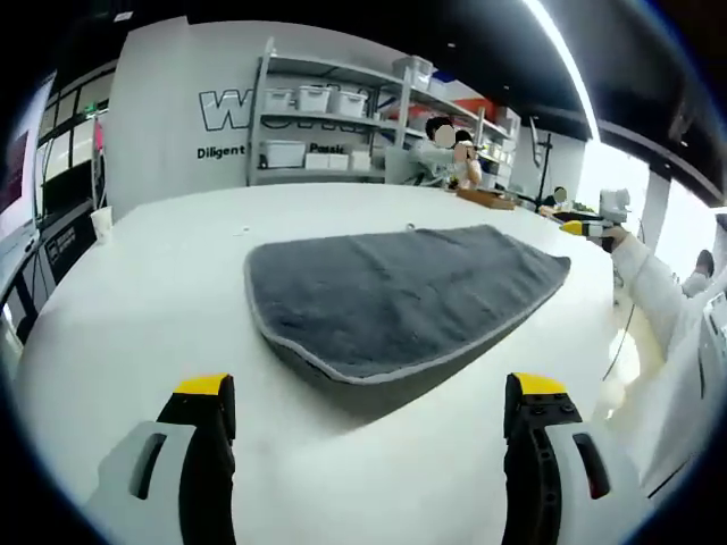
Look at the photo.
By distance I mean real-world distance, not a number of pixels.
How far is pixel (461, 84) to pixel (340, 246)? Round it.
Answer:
About 181 in
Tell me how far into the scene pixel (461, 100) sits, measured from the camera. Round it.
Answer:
About 129 in
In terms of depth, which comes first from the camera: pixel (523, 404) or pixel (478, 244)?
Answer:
Pixel (523, 404)
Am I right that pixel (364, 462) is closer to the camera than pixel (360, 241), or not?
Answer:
Yes
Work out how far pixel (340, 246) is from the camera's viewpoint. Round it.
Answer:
About 16 in
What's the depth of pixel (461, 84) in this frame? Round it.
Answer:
About 122 in
